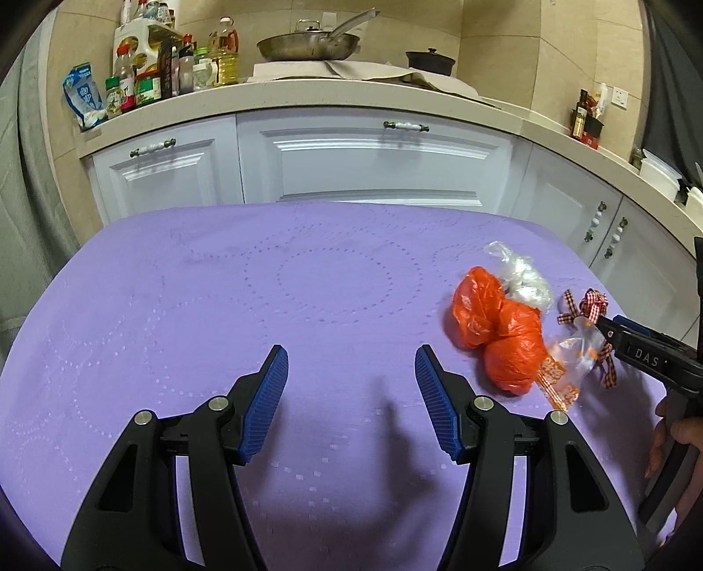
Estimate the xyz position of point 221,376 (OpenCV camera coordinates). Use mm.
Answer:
(-87, 61, 156)

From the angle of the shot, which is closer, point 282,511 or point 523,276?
point 282,511

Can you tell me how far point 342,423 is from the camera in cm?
14.2

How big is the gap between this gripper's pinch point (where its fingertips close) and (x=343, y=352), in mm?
52

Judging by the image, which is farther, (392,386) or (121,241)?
(121,241)

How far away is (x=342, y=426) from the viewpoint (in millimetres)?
140

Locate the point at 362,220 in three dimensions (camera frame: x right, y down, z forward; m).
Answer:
(0.012, -0.077, 0.322)

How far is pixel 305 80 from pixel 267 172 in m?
0.233

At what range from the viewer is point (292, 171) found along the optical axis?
586 millimetres

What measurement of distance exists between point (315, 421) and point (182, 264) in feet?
0.682

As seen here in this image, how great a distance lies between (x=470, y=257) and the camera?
0.277m

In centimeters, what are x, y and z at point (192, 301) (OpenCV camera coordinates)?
(-13.7, 1.5, 20.3)

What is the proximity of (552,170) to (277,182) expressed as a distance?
2.493 feet

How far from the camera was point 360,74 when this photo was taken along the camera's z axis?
0.513m

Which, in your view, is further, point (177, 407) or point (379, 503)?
point (177, 407)

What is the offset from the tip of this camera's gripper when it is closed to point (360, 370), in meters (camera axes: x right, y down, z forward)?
(0.005, 0.021, 0.040)

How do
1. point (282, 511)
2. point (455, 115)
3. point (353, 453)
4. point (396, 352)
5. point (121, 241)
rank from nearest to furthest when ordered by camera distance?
point (282, 511), point (353, 453), point (396, 352), point (121, 241), point (455, 115)

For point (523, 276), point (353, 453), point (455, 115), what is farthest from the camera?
point (455, 115)

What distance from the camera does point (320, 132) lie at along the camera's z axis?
0.543m

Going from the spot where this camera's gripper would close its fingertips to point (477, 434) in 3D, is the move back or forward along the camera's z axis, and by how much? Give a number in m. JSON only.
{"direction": "back", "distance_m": 0.065}

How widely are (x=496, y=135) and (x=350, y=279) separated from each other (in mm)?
732

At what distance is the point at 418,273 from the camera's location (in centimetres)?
25.1

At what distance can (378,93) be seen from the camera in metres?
0.494

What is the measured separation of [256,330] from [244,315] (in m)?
0.019

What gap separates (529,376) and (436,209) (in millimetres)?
281

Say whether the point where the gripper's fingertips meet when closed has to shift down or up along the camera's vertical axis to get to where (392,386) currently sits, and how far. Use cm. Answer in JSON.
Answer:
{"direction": "down", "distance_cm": 3.0}

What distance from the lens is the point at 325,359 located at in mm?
175
